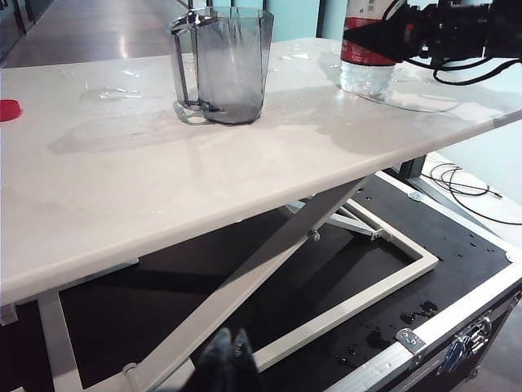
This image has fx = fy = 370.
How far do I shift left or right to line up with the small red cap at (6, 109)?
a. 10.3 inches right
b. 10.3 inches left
b
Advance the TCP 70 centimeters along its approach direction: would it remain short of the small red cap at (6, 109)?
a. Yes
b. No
b
